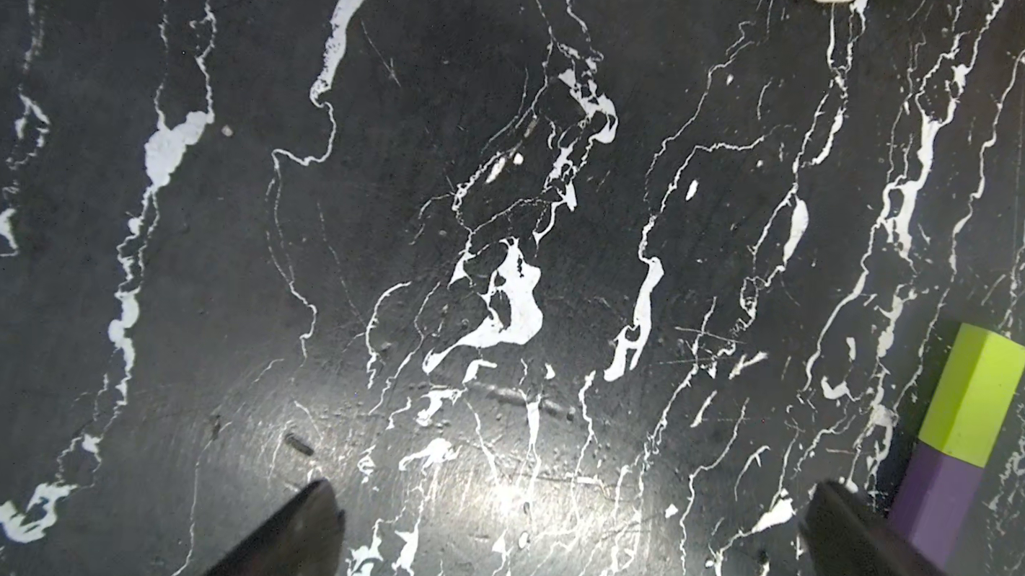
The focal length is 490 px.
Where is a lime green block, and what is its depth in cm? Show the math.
Position in the image: (984, 367)
Opposite edges: (950, 454), (998, 335)
Size in the image = sqrt((998 - 950)^2 + (454 - 335)^2) = 128 px
Physical size ≈ 5.9 cm
Distance = focal length * physical size / size in the image = 490 * 5.9 / 128 = 22.6 cm
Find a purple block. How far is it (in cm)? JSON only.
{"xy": [940, 484], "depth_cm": 23.5}
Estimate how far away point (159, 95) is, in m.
0.159
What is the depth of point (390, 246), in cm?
18.0
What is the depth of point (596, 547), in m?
0.212
